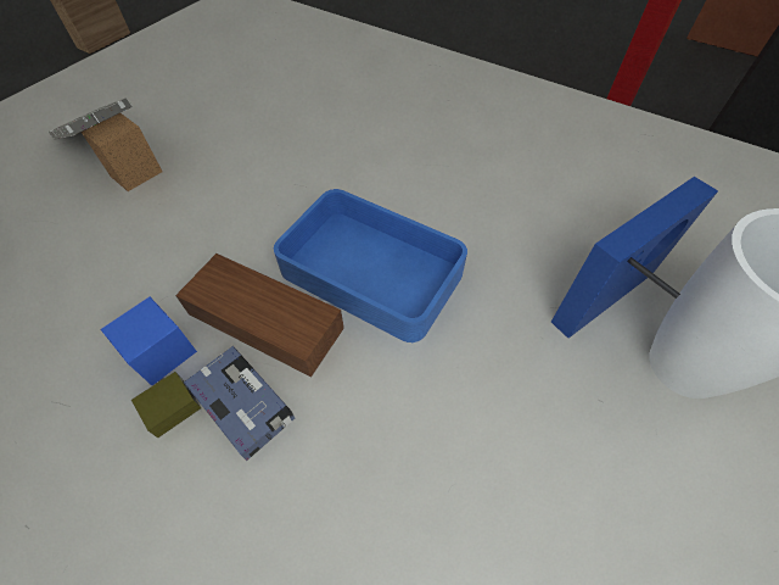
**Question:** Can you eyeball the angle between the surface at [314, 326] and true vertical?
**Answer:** about 90 deg

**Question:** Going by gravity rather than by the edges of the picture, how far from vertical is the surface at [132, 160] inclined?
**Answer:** about 0 deg

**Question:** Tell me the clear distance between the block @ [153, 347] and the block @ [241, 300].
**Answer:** about 1.6 centimeters

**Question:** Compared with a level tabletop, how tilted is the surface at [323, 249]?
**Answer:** about 0 deg

